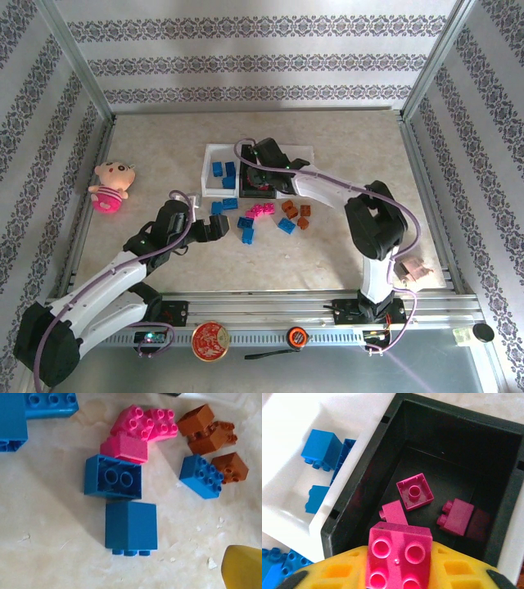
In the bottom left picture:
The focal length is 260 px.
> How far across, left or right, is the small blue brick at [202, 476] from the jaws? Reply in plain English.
Relative to the jaws, the side-to-side position of the small blue brick at [202, 476] is 11 centimeters right.
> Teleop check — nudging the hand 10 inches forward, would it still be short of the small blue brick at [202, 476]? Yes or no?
no
